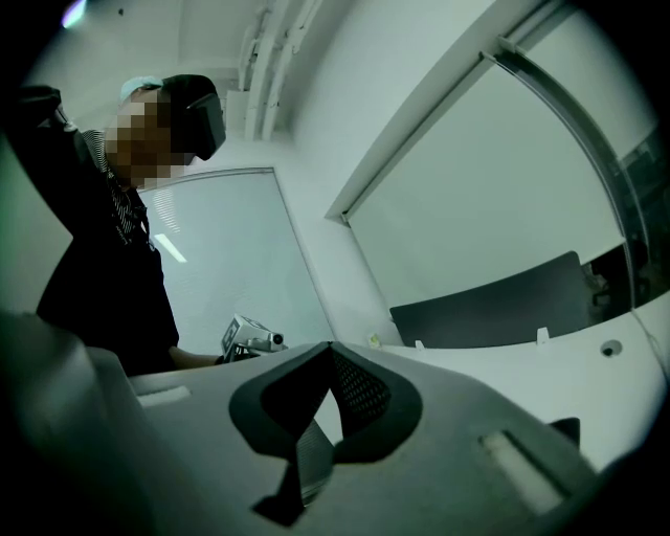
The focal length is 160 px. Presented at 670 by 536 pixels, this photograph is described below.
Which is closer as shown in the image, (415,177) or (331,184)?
(415,177)

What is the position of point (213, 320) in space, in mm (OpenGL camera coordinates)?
(-688, -310, -740)

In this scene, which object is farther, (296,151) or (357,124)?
(296,151)

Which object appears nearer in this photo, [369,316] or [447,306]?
[447,306]

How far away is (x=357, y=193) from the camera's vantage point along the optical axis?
1006mm

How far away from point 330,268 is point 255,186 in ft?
2.823

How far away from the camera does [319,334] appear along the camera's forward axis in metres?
0.957

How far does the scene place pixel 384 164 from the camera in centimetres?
80.7

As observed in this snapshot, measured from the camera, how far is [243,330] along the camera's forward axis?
9.37 inches

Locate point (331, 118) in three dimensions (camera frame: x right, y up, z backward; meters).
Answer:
(-0.024, 1.011, -0.854)

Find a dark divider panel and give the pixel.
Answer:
(493, 304)

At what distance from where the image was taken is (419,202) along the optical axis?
71.0 cm

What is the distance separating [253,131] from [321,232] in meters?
1.231

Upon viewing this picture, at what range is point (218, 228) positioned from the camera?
35.07 inches

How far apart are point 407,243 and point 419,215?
0.170 metres

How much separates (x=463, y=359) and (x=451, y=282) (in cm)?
35.9

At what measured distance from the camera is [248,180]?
1.073m

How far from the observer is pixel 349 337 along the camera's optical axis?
3.153 ft
